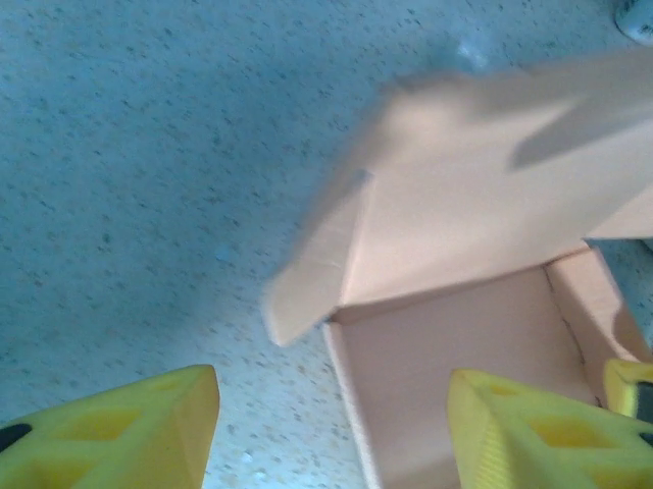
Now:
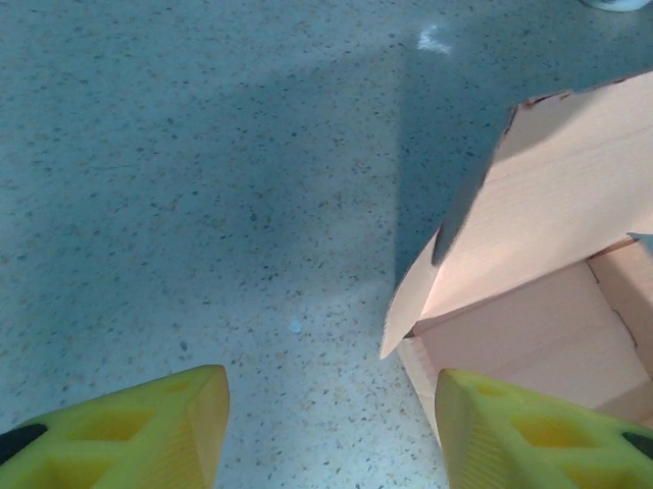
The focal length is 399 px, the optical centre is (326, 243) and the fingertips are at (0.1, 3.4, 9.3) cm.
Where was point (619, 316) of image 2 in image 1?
[567, 329]
